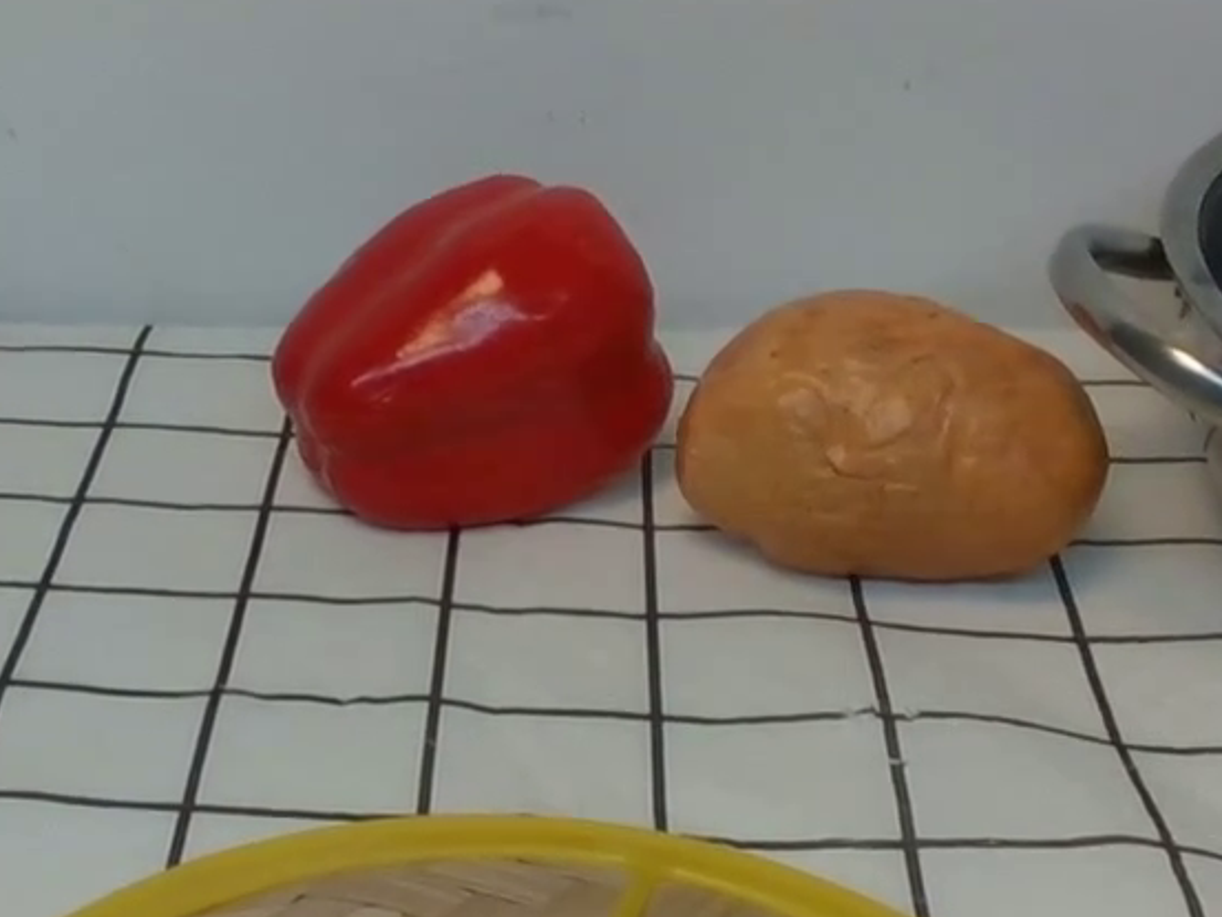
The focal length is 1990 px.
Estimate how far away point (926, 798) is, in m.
0.399
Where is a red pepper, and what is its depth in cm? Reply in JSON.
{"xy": [476, 354], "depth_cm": 45.3}
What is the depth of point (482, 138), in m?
0.548
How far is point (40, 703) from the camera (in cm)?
42.7
